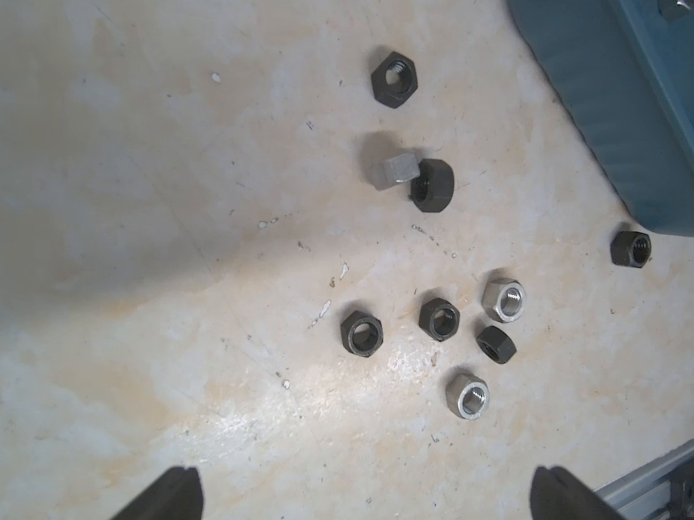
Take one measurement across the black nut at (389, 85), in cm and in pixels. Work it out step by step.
True span ≈ 2.4 cm
Opposite edges: (377, 99), (412, 61)
Span in the image = √((412 − 377)² + (99 − 61)²) = 52 px
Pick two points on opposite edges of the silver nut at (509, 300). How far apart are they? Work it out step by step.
True span ≈ 2.6 cm
Opposite edges: (483, 296), (524, 303)
Span in the image = √((524 − 483)² + (303 − 296)²) = 42 px
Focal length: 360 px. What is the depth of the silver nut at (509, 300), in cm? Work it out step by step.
Distance = focal length × true span / span in the image = 360 × 2.6 / 42 = 22.3 cm
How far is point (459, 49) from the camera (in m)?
0.199
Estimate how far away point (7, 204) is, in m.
0.141
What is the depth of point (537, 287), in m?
0.239
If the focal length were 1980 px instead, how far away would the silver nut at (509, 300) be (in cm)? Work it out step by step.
Distance = focal length × true span / span in the image = 1980 × 2.6 / 42 = 122.6 cm
